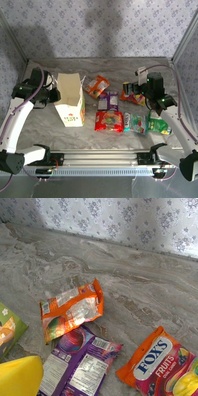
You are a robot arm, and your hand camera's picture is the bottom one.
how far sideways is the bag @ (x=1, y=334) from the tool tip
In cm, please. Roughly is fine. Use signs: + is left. 24
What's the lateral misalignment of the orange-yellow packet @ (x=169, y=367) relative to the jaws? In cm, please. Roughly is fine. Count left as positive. -8
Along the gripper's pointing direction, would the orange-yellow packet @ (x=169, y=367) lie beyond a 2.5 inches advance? Yes
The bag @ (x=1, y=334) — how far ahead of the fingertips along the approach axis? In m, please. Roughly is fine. 0.20
